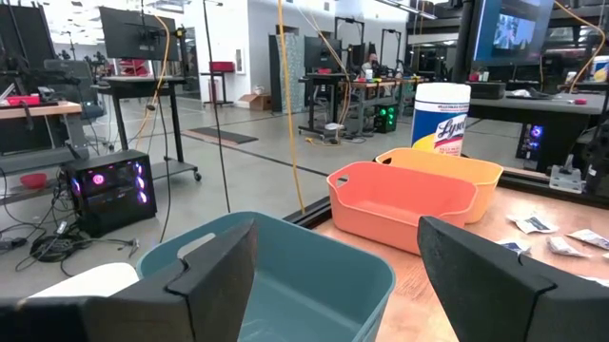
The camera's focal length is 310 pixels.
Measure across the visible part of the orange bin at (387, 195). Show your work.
True span ≈ 18.7 cm
Opposite edges: (330, 194), (464, 222)
Span in the image = √((464 - 330)² + (222 - 194)²) = 137 px
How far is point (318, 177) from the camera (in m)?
2.711
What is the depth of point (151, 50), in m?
2.113
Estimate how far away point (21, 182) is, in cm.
210.9
